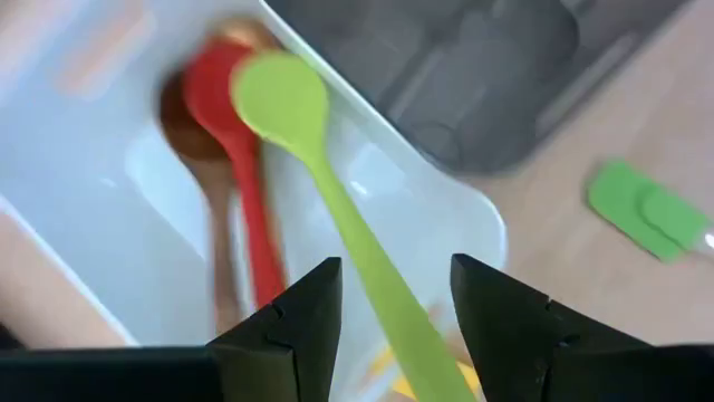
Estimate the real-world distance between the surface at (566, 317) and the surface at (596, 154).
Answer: approx 171 mm
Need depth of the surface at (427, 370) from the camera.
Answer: Around 118 mm.
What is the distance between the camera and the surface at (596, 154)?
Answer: 201 mm or so.
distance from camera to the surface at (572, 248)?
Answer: That's 201 mm.
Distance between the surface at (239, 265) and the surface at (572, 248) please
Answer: roughly 177 mm
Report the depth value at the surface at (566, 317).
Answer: I'd estimate 66 mm.
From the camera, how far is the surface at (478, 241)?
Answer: I'd estimate 203 mm.
